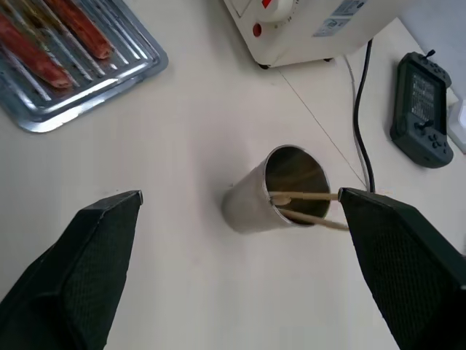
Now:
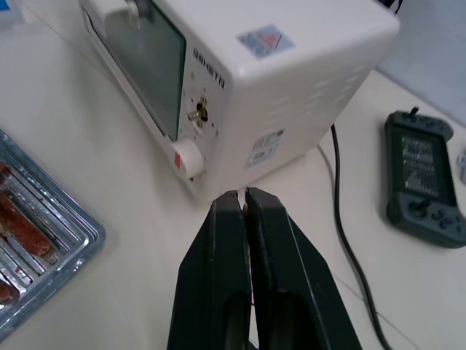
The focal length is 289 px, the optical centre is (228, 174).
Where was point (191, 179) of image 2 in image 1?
[264, 29]
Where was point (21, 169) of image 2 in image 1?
out of view
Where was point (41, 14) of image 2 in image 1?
out of view
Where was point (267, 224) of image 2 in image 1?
on the gripper
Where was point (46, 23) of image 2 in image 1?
out of view
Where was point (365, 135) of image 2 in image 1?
[382, 67]
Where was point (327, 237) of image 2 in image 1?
[345, 133]
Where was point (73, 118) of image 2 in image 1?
out of view
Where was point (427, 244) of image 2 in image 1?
[413, 163]
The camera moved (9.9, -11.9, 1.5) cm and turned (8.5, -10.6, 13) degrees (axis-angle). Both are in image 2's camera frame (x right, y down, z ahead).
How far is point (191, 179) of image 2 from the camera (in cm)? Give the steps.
Same point in image 1: (264, 29)
Lens distortion: small
Without the rotation = (264, 29) rotated by (-8.5, 10.6, -13) degrees = (287, 66)
Disparity in y = 66 - 179 = -113 px
Pixels from centre = 66 - 174 = -108 px
Depth = (focal length * move down - pixels from centre * move ahead) / disparity = (289 * (-11.9) - (-108) * 1.5) / (-113) = (-3439.1 - (-162)) / (-113) = -3277.1 / (-113) = 29.0 cm
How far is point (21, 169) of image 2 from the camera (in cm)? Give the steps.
Same point in image 1: out of view, so can't triangulate
Depth ~ 31.3 cm
